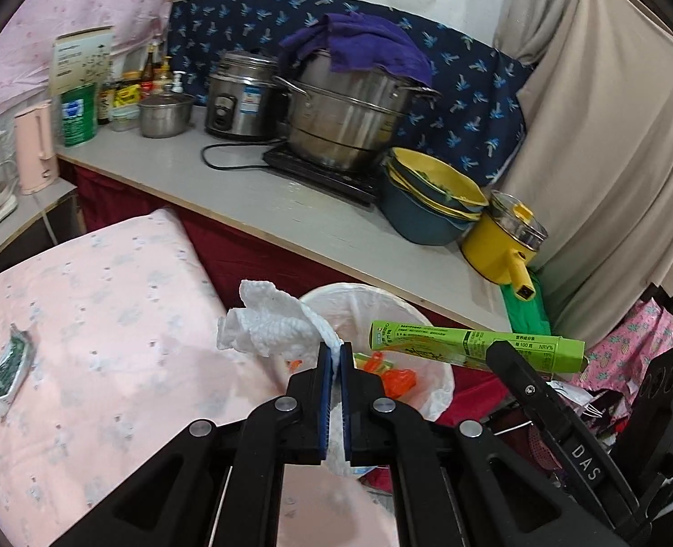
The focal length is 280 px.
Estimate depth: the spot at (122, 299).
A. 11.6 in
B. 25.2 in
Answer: A. 11.6 in
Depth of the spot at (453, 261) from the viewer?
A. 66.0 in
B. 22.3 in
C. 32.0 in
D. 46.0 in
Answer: B. 22.3 in
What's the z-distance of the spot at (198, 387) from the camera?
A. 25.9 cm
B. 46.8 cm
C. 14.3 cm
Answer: A. 25.9 cm
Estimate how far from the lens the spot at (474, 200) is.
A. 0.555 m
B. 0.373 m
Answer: A. 0.555 m
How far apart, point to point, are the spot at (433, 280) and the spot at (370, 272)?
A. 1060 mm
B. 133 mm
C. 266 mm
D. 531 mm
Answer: B. 133 mm
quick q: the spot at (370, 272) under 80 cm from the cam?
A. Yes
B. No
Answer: A. Yes
